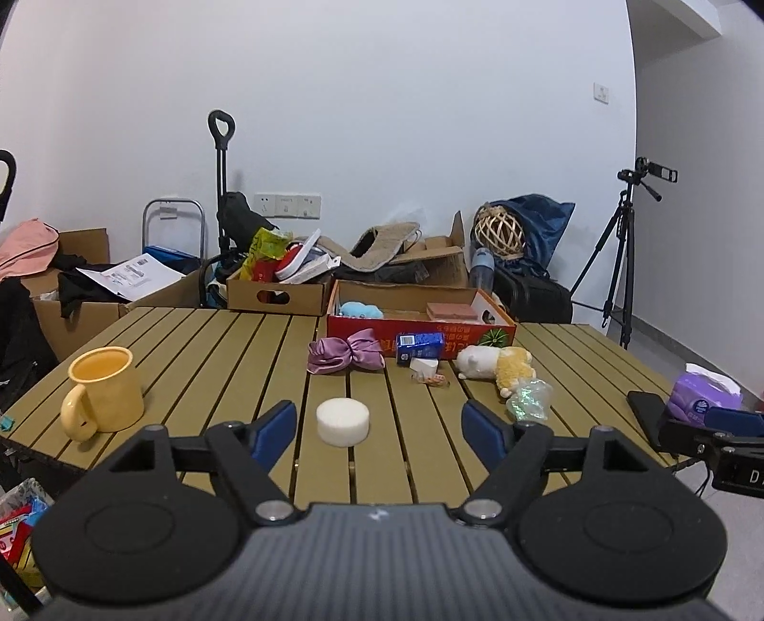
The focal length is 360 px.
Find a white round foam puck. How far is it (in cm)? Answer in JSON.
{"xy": [343, 421], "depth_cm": 37.9}
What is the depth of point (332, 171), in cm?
122.6
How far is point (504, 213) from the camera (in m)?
1.173
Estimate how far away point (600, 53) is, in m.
1.058
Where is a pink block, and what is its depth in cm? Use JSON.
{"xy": [452, 311], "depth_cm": 75.7}
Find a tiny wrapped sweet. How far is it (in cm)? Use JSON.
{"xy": [431, 380], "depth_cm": 53.2}
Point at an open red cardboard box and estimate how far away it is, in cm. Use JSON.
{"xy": [420, 330], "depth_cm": 58.4}
